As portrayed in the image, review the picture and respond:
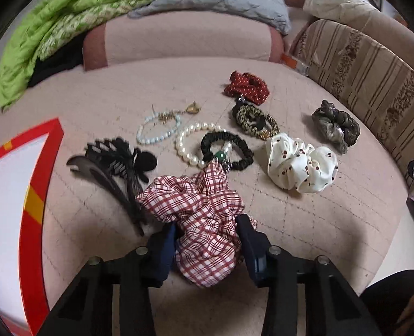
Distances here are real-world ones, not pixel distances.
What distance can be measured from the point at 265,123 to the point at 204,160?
12.9 centimetres

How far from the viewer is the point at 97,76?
32.0 cm

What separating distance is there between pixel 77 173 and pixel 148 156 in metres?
0.095

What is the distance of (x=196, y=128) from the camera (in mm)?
203

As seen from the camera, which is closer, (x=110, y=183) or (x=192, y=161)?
(x=110, y=183)

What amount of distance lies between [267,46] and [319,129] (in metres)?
0.523

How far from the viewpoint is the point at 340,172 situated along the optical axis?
191 mm

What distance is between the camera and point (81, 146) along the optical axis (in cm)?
16.4

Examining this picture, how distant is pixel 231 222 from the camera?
0.313 ft

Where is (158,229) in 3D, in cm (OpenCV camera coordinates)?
(-3.7, 4.7, 11.9)

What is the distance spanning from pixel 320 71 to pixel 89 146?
759 millimetres

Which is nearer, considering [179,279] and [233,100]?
[179,279]

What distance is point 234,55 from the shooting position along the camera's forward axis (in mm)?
519

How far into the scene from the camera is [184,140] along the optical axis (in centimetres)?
18.9

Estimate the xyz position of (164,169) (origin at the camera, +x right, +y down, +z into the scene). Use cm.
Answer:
(-4.1, 0.2, 15.8)

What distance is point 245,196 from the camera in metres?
0.148

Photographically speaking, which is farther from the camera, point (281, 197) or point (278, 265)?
point (281, 197)
